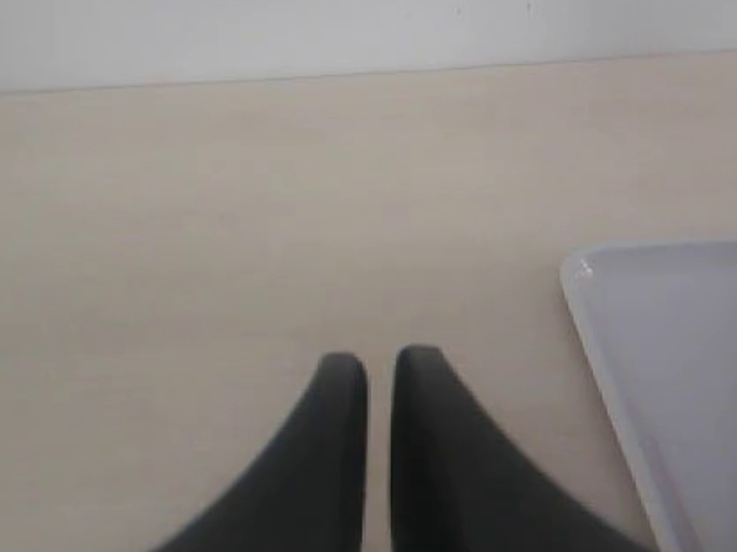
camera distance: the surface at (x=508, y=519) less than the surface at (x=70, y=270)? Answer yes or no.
yes

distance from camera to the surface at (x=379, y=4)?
The distance from the camera to the surface at (x=379, y=4) comes out to 62.9 centimetres.

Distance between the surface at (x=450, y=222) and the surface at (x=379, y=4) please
Between the surface at (x=450, y=222) and the surface at (x=379, y=4), the distance is 22.3 centimetres.

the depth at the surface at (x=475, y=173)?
From the lens, the surface at (x=475, y=173) is about 53.2 centimetres away.

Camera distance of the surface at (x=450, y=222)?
The distance from the camera to the surface at (x=450, y=222) comes out to 48.8 centimetres.

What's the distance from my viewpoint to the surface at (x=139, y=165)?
The range from the camera to the surface at (x=139, y=165) is 55.9 centimetres.

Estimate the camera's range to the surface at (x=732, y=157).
The surface at (x=732, y=157) lies at roughly 53.0 centimetres from the camera.

